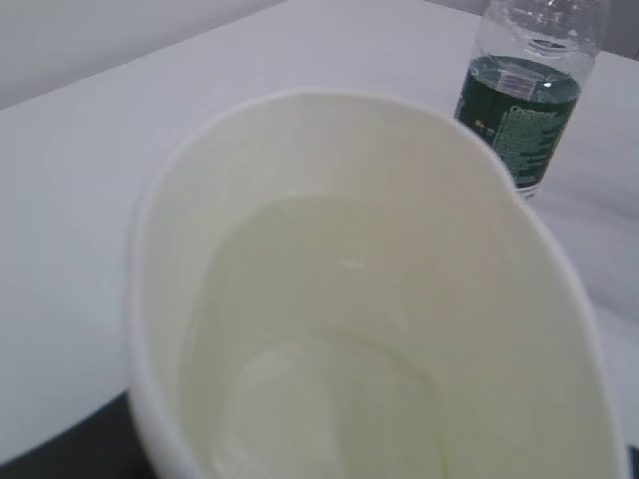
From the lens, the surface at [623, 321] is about 23.5 cm away.
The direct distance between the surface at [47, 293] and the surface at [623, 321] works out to 26.7 cm.
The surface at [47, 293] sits 22.2 cm from the camera.
